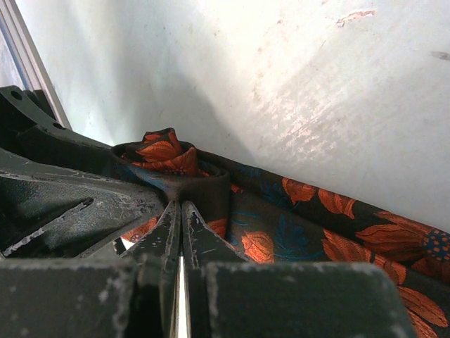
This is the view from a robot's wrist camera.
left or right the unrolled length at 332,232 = Right
